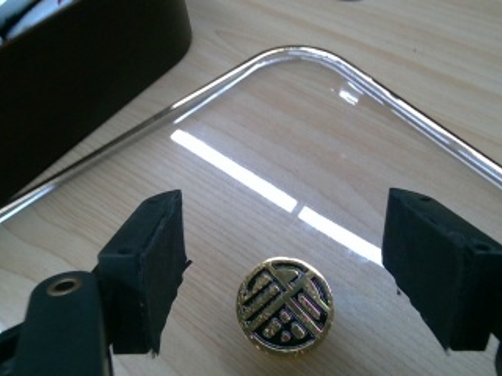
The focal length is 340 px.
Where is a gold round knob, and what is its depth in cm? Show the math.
Location: (284, 295)
Edges: (285, 259), (285, 353)
Size in pixels = 353 - 259 = 94 px
Actual size ≈ 3.2 cm
Depth = focal length * actual size / size in pixels = 340 * 3.2 / 94 = 11.6 cm
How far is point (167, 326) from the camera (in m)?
0.14
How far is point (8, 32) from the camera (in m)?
0.18
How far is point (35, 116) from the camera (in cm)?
16.1
